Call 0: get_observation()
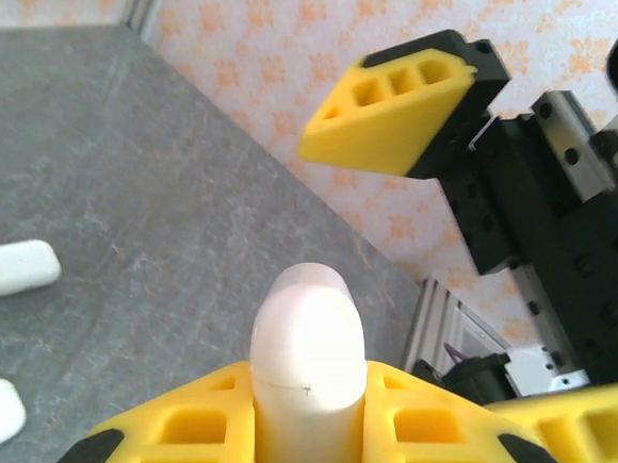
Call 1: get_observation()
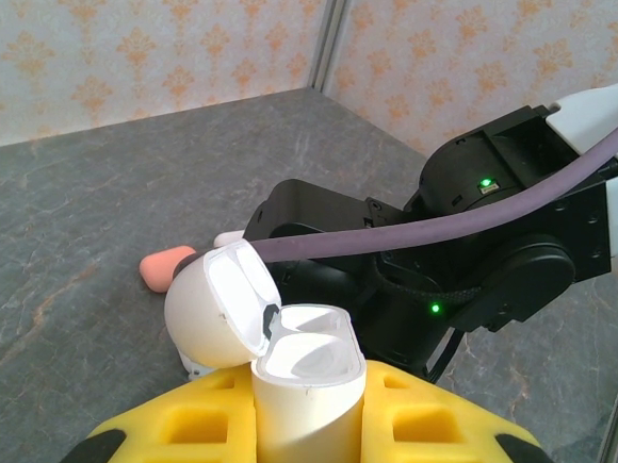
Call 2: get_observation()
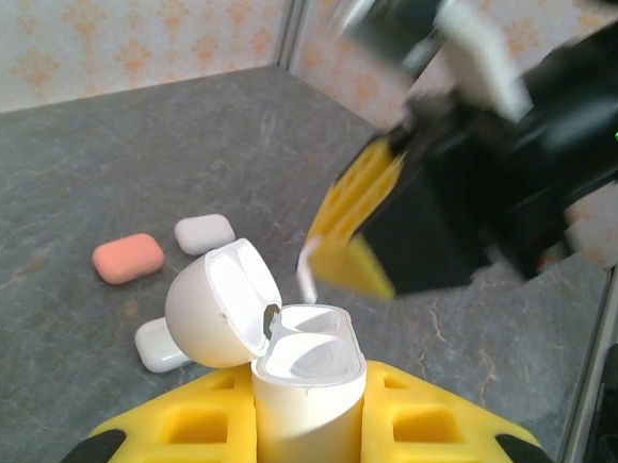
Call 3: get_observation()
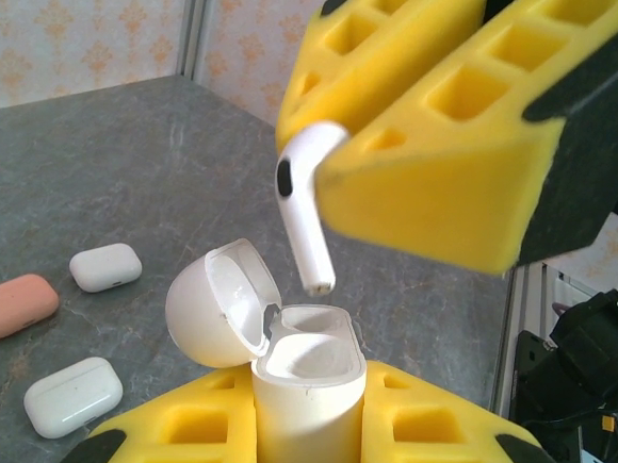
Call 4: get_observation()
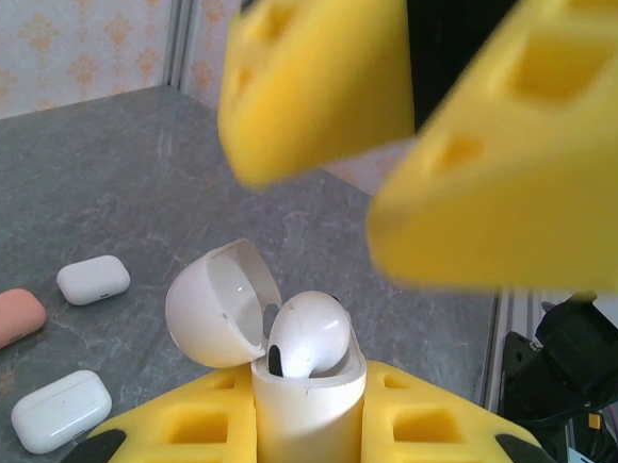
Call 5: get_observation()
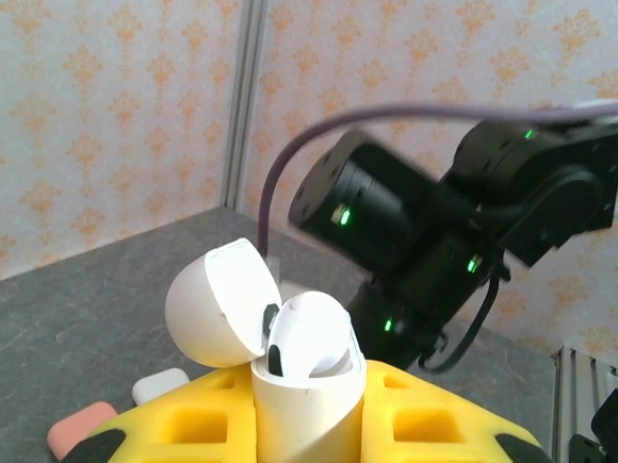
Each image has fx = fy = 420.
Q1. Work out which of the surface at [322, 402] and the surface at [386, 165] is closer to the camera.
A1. The surface at [322, 402] is in front.

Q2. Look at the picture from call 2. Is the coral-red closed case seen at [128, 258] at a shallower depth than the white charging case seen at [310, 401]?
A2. No

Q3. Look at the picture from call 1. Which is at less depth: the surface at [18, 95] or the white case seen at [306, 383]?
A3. The white case seen at [306, 383] is closest.

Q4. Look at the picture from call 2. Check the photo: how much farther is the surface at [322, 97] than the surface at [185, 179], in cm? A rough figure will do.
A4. 29 centimeters behind.

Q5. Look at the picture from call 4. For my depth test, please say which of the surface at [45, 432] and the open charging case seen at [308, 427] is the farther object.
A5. I think the surface at [45, 432].

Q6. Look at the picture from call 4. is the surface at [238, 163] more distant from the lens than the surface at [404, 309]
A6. No

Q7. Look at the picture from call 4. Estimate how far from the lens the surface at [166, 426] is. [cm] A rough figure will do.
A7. Maybe 7 centimeters.

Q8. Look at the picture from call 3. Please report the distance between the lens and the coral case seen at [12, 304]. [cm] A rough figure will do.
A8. The coral case seen at [12, 304] sits about 33 centimeters away.

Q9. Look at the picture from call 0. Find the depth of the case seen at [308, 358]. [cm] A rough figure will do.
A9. I'd estimate 7 centimeters.

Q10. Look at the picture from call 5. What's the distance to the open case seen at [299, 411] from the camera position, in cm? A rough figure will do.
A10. Somewhere near 7 centimeters.

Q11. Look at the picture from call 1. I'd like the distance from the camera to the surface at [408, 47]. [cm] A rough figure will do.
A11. Looks like 78 centimeters.

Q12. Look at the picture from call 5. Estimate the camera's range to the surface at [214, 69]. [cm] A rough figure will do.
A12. Estimated at 81 centimeters.

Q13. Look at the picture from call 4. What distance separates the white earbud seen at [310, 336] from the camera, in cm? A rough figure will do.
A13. The camera is 8 centimeters from the white earbud seen at [310, 336].

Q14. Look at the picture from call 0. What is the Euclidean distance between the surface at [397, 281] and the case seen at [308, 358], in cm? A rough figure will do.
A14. About 66 centimeters apart.

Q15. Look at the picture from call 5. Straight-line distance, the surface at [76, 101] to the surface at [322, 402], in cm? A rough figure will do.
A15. I get 67 centimeters.

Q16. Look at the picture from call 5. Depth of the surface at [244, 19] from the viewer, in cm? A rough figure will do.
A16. It's about 81 centimeters away.

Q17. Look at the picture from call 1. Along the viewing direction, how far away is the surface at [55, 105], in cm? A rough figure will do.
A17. 57 centimeters, roughly.

